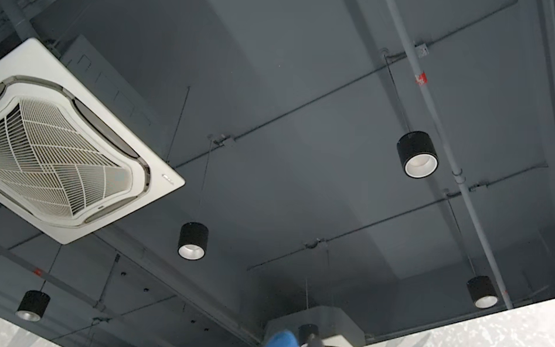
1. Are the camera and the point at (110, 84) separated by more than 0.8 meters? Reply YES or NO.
YES
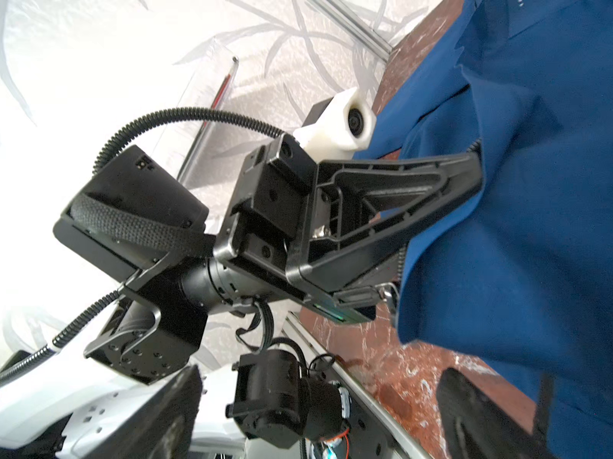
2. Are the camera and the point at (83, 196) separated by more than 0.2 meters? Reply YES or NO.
NO
